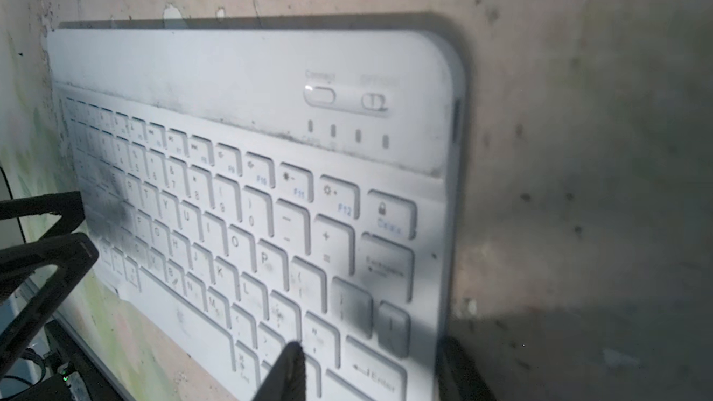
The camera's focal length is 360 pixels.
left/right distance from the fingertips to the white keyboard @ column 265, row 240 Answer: From here, 3.3 cm to the left.
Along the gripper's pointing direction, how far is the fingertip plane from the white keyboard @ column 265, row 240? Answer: Approx. 3.4 cm.
